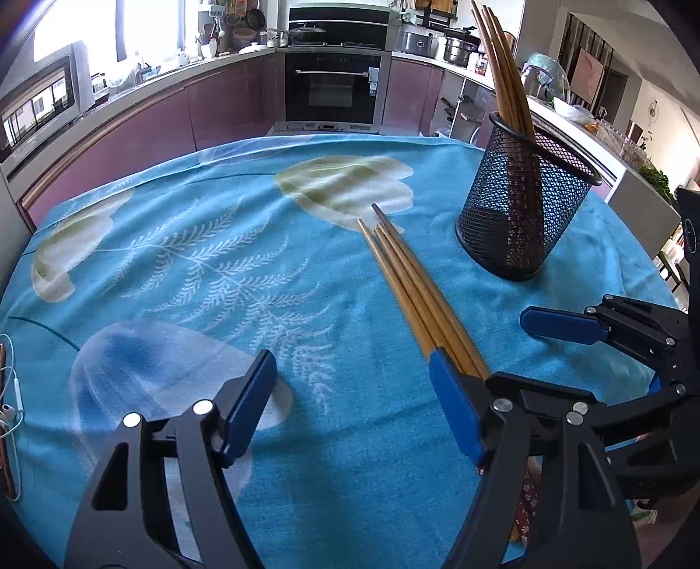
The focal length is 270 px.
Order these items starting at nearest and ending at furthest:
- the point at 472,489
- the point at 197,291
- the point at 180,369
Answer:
1. the point at 472,489
2. the point at 180,369
3. the point at 197,291

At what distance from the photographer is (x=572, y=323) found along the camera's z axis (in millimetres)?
119

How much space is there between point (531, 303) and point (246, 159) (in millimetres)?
285

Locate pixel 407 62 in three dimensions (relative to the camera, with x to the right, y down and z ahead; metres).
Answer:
(0.435, -1.749, 1.576)

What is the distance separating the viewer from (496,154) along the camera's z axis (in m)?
0.14

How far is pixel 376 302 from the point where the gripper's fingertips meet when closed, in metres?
0.04

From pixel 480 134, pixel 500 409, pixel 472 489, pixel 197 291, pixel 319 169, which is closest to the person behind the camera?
pixel 500 409

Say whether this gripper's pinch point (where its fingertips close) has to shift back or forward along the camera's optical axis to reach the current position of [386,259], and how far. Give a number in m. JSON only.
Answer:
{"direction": "forward", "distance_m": 0.044}

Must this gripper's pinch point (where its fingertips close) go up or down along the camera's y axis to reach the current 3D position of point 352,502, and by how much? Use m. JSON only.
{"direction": "down", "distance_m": 0.059}

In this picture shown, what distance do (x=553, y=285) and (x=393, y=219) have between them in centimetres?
14.4

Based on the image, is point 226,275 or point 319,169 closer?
point 226,275

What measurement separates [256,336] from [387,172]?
0.650 feet

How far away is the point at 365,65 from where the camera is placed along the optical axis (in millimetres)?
1616

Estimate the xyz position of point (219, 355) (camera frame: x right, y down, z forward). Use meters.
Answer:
(-0.068, 0.037, 0.123)

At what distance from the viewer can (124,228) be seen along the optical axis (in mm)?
172

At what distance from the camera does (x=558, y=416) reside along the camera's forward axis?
68 millimetres

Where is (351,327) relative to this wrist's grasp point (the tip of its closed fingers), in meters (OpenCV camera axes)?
(0.000, -0.011, 0.011)

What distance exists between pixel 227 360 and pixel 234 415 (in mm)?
58

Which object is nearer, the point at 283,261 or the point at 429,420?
the point at 429,420

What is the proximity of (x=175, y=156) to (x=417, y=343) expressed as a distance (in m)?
0.99

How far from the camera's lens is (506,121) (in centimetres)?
14.0

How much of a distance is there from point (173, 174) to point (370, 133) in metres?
2.29

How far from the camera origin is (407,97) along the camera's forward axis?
6.028 feet

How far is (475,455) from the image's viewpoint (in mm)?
61

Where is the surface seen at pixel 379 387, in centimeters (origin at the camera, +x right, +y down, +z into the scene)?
(1.3, 5.0, 12.3)

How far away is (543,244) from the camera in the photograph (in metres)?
0.15

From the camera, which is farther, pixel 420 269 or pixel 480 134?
pixel 480 134
